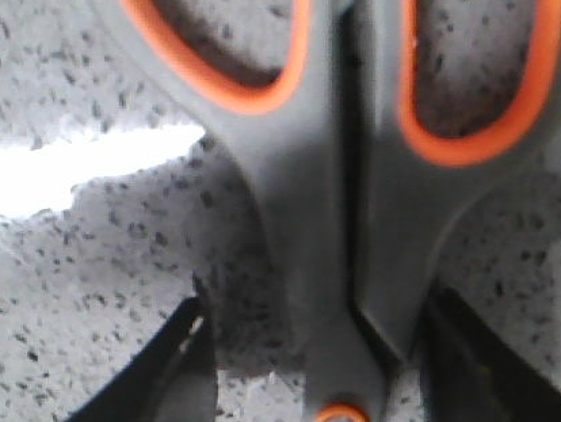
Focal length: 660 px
Tell me how far into the scene the point at (516, 254) sits, measured from the camera. Answer in inches. Round it. Just the number.
Answer: 5
The point at (133, 375) vs the point at (88, 141): is the first one nearer the camera? Return a boolean.
Answer: true
Guess how far the point at (449, 3) is from the lens. Answer in inches. Round it. Just the number.
Answer: 4
How far is the point at (489, 284) from me, looking through this camera, in inches? Round it. Just the number.
Answer: 5
From the camera's point of view, which is nearer: the point at (397, 12) or the point at (496, 300)?
Answer: point at (397, 12)
how far is the point at (133, 375) from the point at (496, 300) in real life
Answer in inches. Round it. Just the number.
Answer: 3
Between the point at (88, 141) and the point at (489, 284), how far is it, in inches? Round it. Just the number.
Answer: 3
